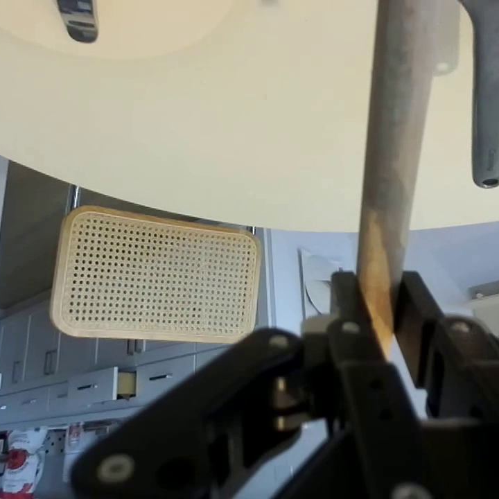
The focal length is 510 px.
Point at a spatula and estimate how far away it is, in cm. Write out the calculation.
Pixel: (397, 125)
Edge pixels: (364, 174), (416, 179)
Size in the image = √((416 - 364)² + (179 - 174)²) = 52 px
True size ≈ 1.4 cm
Depth = focal length · true size / size in the image = 510 · 1.4 / 52 = 13.7 cm
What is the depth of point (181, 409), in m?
0.096
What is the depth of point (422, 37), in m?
0.122
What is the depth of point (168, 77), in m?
0.449
